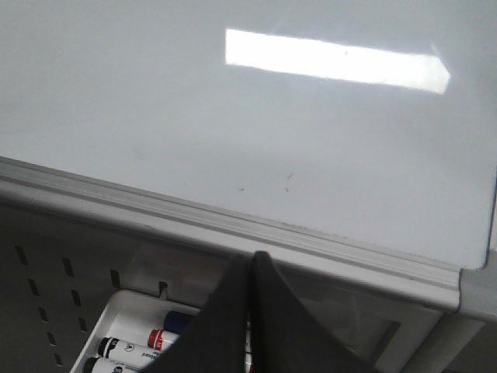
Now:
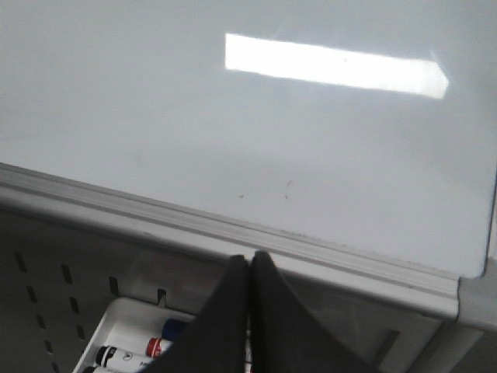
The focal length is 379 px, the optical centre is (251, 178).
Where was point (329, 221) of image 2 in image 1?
[329, 214]
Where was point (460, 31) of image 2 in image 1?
[461, 24]
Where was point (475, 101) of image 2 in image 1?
[476, 95]
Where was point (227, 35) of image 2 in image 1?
[228, 30]
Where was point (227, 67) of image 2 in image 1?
[227, 61]
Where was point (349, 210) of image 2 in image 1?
[349, 204]
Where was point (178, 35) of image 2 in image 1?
[179, 30]
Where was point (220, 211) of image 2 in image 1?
[220, 205]
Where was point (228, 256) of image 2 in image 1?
[229, 249]
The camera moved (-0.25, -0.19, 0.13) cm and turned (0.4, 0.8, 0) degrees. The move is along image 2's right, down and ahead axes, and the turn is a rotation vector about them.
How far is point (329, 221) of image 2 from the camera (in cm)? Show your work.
Same point in image 1: (329, 214)
Lens distortion: small
Corrected for the turn = (329, 214) rotated by (-0.4, -0.8, 0) degrees = (324, 217)
Parallax in x = 324 − 329 = -5 px, too small to triangulate
Depth ≈ 20.6 cm
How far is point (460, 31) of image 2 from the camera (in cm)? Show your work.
Same point in image 1: (461, 24)
Lens distortion: small
Corrected for the turn = (461, 24) rotated by (-0.4, -0.8, 0) degrees = (454, 28)
Parallax in x = 454 − 460 = -6 px, too small to triangulate
Depth ≈ 21.4 cm
